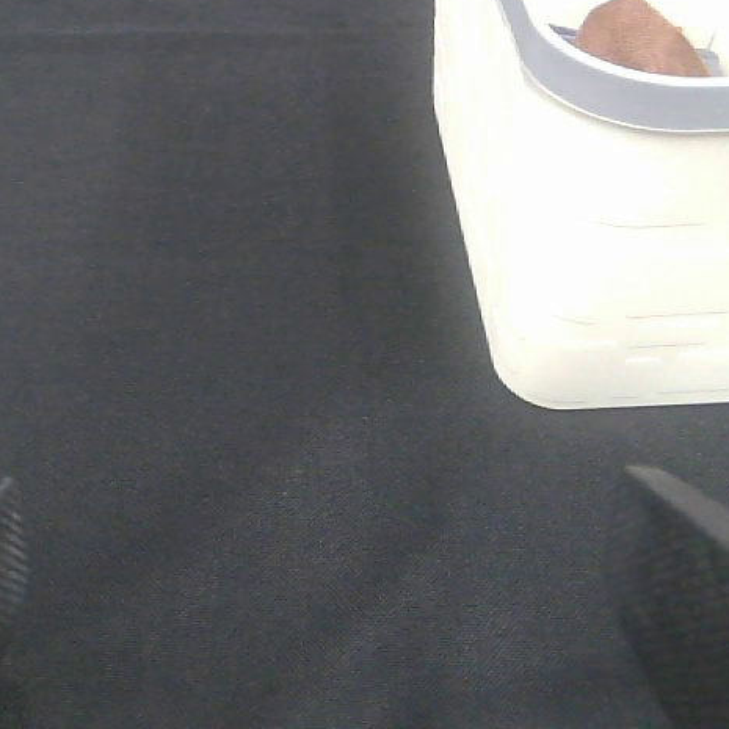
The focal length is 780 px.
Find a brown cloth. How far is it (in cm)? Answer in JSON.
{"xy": [641, 36], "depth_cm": 47.4}
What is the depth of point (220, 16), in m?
0.683
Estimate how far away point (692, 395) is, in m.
0.407
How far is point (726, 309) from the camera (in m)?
0.347
